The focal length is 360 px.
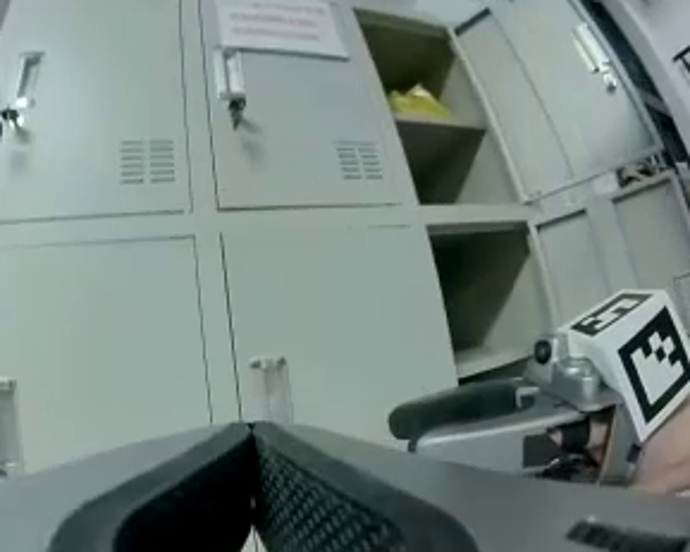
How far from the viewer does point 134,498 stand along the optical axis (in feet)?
0.185

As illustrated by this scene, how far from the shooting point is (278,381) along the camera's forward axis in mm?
392

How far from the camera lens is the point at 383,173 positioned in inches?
20.69

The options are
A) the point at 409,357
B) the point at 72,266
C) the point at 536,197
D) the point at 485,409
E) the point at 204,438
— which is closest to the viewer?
the point at 204,438

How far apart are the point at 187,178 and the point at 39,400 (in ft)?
1.009

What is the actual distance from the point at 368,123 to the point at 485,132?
0.340 metres

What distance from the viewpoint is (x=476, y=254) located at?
82.9cm

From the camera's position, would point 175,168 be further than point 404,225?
No

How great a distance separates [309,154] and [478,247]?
19.59 inches

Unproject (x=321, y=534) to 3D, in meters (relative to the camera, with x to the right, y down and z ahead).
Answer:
(-0.003, 0.060, 0.075)

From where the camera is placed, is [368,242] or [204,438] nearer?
[204,438]

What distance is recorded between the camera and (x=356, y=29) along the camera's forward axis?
1.936 feet

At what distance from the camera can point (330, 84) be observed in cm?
52.6

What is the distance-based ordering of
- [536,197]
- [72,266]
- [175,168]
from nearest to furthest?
[72,266]
[175,168]
[536,197]

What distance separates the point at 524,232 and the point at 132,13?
0.793 m

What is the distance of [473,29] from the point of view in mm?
690

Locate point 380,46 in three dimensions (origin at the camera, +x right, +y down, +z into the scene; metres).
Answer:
(0.100, -0.495, 0.718)

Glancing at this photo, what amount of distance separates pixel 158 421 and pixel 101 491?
325 mm

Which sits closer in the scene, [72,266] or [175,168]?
[72,266]

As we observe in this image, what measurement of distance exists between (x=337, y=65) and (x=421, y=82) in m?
0.412

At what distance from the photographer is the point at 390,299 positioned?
480 millimetres

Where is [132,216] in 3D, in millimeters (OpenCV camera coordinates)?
(-240, -68, 359)

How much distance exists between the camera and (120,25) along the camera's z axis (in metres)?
0.398
